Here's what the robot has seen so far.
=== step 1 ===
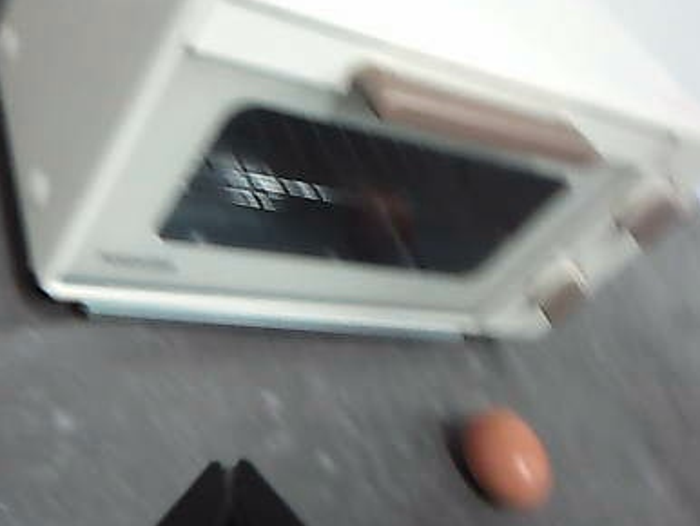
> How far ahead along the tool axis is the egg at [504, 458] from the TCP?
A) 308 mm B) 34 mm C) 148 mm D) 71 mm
A)
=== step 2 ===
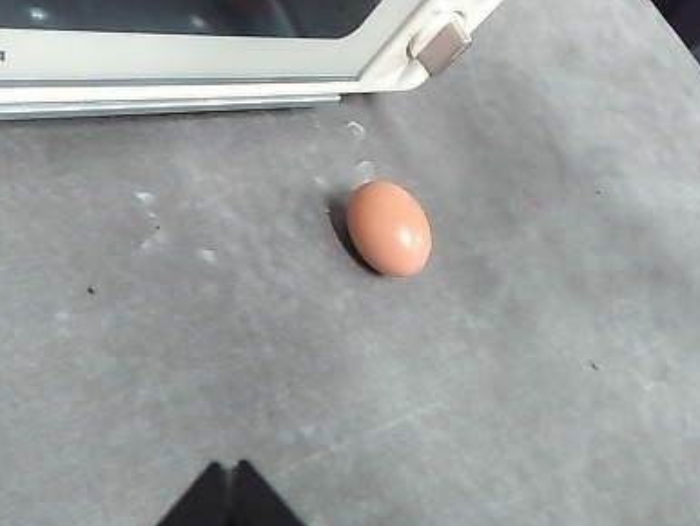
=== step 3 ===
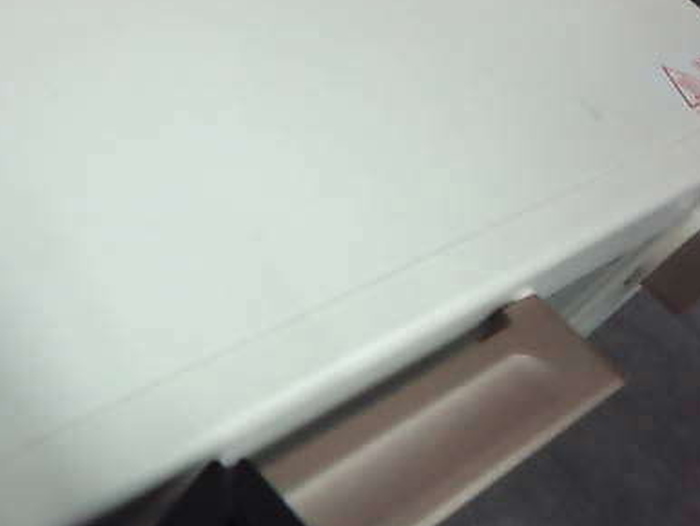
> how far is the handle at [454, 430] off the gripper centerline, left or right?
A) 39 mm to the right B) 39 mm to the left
A)
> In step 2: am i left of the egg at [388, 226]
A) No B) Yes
B)
